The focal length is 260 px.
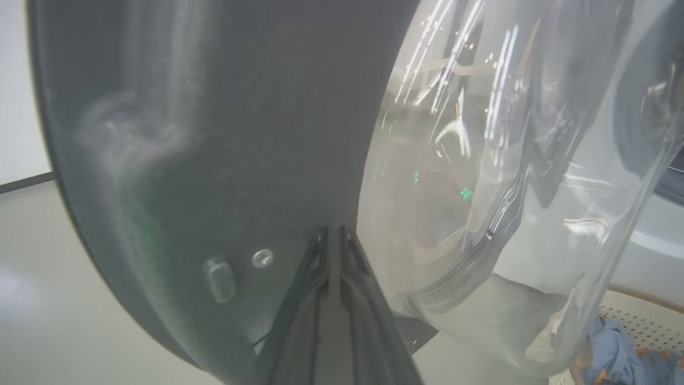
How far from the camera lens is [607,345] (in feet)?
1.461

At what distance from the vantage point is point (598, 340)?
0.460 meters
